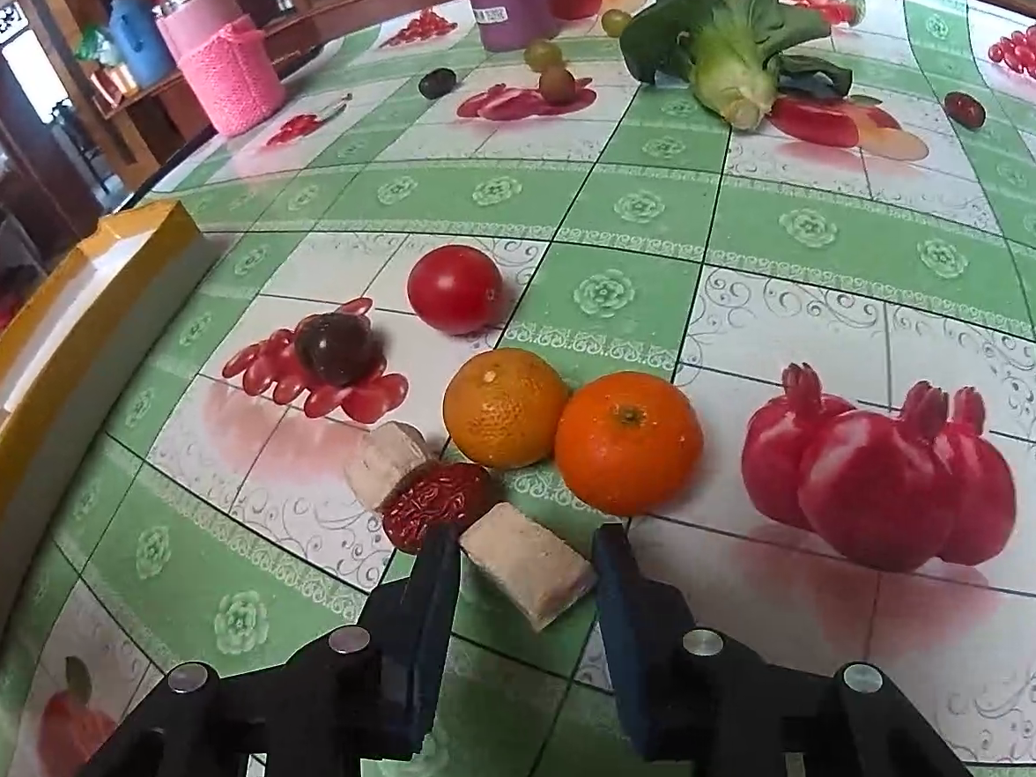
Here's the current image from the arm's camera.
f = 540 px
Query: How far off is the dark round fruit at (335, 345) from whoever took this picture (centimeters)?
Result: about 17.1 centimeters
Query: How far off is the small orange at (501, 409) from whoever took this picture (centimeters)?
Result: about 13.0 centimeters
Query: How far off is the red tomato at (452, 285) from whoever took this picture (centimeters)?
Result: about 16.5 centimeters
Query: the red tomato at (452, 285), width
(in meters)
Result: about 0.030 meters
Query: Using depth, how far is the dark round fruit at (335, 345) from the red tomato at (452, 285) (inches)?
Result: about 1.7 inches
